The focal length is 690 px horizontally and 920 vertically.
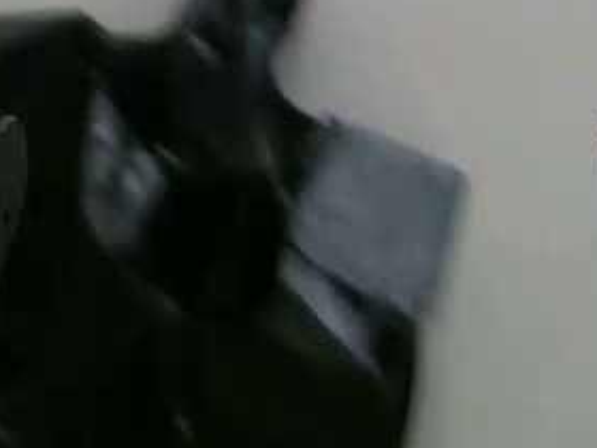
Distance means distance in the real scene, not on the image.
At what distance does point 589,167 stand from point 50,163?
0.324m

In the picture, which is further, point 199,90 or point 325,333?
point 199,90

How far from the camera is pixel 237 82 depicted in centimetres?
39.2

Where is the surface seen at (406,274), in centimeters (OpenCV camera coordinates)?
(4.7, 1.6, 31.4)

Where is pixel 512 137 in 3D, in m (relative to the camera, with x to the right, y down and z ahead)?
(0.127, -0.040, 0.423)

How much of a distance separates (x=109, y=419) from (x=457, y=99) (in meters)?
0.255

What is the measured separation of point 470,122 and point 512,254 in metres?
0.065

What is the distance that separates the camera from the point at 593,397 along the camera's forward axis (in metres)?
0.435

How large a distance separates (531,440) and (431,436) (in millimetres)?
59

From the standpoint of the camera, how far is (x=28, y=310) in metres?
0.439

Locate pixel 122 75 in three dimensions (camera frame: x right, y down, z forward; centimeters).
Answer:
(-9.9, -6.2, 37.8)

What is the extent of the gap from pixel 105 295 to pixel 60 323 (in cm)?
3.8

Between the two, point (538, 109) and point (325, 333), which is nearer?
point (325, 333)

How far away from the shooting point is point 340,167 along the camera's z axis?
1.099 ft

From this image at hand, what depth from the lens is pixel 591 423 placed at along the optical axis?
436mm

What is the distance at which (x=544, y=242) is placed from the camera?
16.85 inches

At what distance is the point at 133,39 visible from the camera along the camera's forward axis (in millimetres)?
411

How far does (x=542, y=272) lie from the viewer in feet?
1.412

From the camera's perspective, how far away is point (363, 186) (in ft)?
1.091

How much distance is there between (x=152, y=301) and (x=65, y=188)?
0.082 meters

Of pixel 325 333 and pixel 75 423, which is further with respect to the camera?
pixel 75 423
